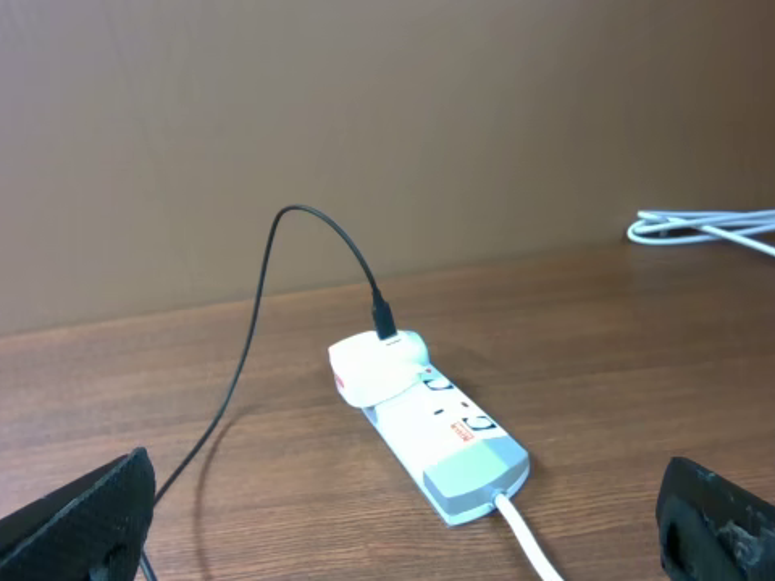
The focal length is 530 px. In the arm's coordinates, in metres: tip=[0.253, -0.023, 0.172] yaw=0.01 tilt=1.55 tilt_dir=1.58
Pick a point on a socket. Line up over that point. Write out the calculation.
Socket: pixel (444, 436)
Spot straight below the gripper: below the picture
Offset right in the picture ≈ 0.003 m
Offset up in the picture ≈ 0.193 m
Picture right, in the arm's axes = (cos(yaw), sin(yaw)) = (cos(0.01), sin(0.01)) = (1.000, 0.010)
Picture up, in the arm's axes = (-sin(yaw), cos(yaw)) = (-0.010, 1.000)
Move = offset right × picture right + offset up × picture up = 0.003 × (1.000, 0.010) + 0.193 × (-0.010, 1.000) = (0.001, 0.193) m
New position = tip + move = (0.253, -0.023) + (0.001, 0.193) = (0.254, 0.170) m
Length of the move = √(0.001² + 0.193²) = 0.193 m
Lined up before moving (within 0.02 m)? 0.193 ≥ 0.02, so no
